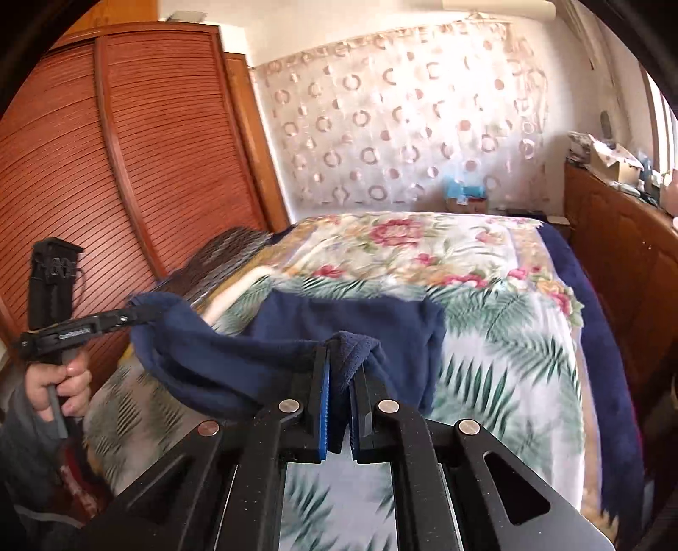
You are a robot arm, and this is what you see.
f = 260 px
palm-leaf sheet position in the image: 500,339
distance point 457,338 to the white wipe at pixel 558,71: No white wipe in view
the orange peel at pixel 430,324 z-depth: Orange peel not visible
